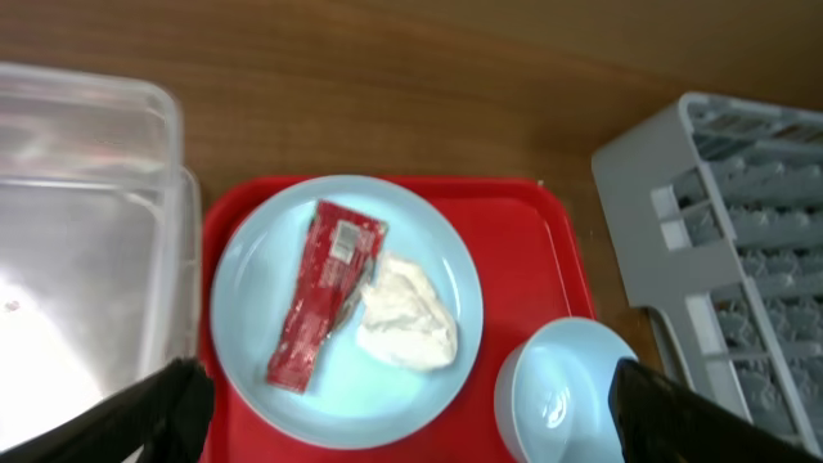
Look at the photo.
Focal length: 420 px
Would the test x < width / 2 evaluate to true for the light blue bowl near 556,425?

no

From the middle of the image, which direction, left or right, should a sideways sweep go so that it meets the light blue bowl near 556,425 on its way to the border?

right

